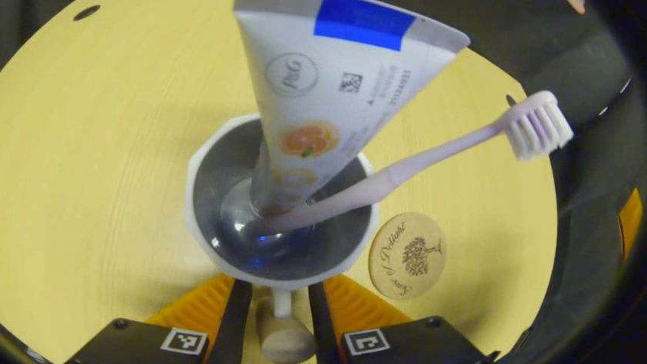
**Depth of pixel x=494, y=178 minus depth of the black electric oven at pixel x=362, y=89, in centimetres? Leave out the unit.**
not in view

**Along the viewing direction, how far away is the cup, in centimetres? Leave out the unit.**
12.5

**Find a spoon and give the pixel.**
no spoon in this image

